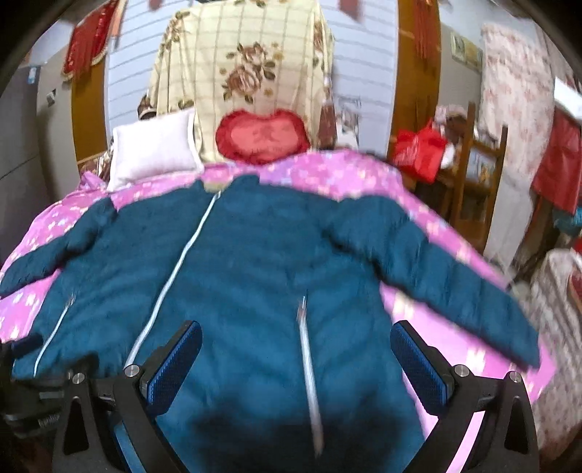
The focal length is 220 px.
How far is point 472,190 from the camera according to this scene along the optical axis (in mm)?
882

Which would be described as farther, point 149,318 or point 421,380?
point 149,318

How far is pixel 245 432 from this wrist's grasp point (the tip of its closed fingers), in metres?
0.11

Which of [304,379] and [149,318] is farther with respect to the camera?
[149,318]

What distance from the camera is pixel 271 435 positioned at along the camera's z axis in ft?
0.45

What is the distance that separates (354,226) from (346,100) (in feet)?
3.61

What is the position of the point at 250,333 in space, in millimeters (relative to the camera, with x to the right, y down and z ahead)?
(-43, 76, 217)

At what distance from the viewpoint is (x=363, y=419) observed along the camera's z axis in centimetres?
15.1

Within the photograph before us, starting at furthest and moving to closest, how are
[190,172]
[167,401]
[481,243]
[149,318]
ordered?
[481,243] → [190,172] → [149,318] → [167,401]

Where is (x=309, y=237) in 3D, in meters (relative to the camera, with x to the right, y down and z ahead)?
(0.028, -0.035, 0.378)

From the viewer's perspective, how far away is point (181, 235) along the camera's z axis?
37.1cm

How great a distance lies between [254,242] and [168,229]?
0.18 m

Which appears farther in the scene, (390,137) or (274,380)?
(390,137)

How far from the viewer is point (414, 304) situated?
0.28 metres

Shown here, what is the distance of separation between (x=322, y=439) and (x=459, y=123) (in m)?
1.31

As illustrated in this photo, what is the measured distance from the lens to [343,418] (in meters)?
0.15

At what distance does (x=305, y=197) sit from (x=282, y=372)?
397 mm

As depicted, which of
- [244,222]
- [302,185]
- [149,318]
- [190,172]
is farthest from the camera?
[190,172]

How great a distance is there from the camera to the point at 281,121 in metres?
0.99

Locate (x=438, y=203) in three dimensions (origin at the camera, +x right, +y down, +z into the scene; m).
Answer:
(0.783, -0.293, 1.000)

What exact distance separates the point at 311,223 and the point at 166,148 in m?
0.76

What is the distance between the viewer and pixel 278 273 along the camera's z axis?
0.964ft

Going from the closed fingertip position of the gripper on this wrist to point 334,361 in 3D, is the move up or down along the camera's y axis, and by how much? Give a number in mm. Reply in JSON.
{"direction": "down", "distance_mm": 63}

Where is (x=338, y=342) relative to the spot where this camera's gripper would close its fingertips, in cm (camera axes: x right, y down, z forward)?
(4.5, 4.9, 8.5)

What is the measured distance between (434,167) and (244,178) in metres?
0.98

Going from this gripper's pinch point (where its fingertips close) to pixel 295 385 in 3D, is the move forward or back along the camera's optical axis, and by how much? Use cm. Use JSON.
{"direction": "forward", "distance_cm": 5.0}

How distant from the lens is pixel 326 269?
11.87 inches
